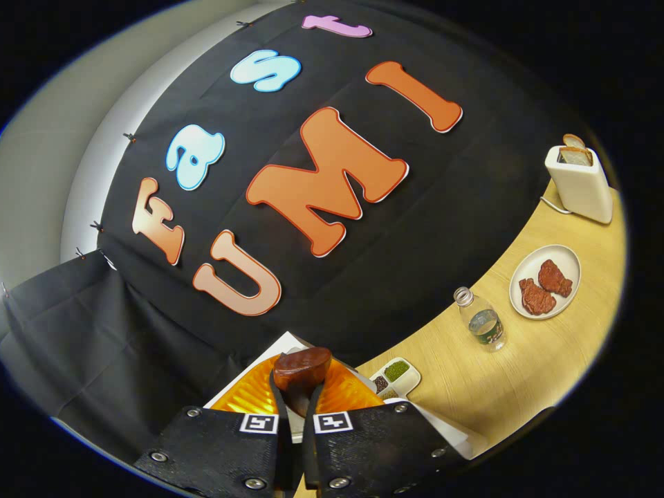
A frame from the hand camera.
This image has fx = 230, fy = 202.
how far away is the surface at (259, 236) from the surface at (458, 220)
I need it in centimetres. -> 56.9 centimetres
how far away is the surface at (183, 226) from the surface at (229, 173)
I need it in centimetres. -> 26.3 centimetres
how far away is the surface at (275, 267) from the surface at (339, 253)
I need it in centimetres. -> 19.2 centimetres
Looking at this photo, what's the depth of the surface at (196, 334) (centimetres)? -> 74.5 centimetres
Estimate the distance from the camera to the surface at (339, 253). I need it in centimetres. -> 60.4 centimetres
Depth to the surface at (229, 173), please. I need it in centimetres. -> 54.8 centimetres
Does the surface at (183, 226) fall at a range of less than 91 centimetres from the camera? Return a boolean. -> true
How far does the camera sit from the surface at (259, 236) (centimetres)? -> 60.1 centimetres
